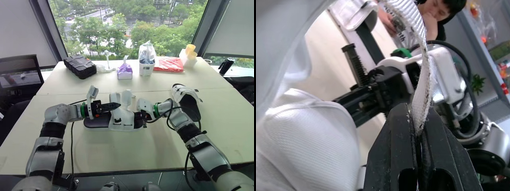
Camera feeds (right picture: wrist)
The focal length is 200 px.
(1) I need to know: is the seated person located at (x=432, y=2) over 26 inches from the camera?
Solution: Yes
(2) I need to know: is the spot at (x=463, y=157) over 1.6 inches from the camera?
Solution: Yes
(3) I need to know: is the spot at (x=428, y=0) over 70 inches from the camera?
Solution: No
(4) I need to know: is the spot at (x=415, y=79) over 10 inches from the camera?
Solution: No
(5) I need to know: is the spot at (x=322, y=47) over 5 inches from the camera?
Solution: Yes
